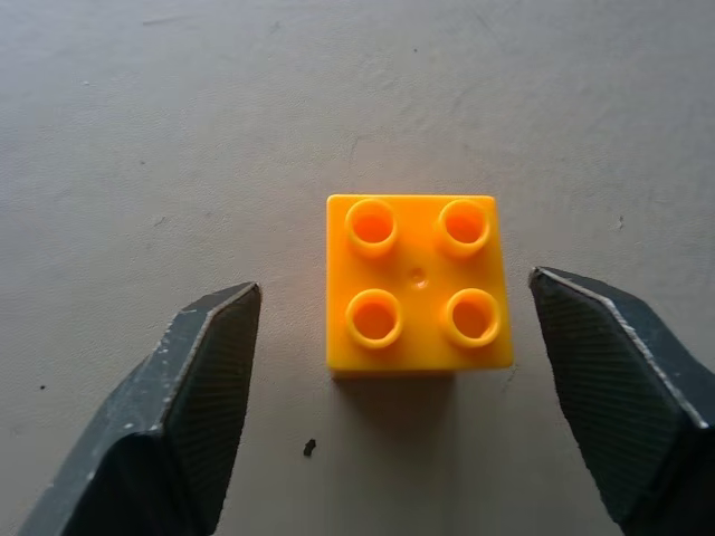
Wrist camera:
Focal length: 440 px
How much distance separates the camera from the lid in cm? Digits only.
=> not in frame
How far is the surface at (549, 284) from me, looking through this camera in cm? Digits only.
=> 9.2
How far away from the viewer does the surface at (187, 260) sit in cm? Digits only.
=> 12.2
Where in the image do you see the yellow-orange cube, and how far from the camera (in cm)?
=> (418, 279), 9.1 centimeters
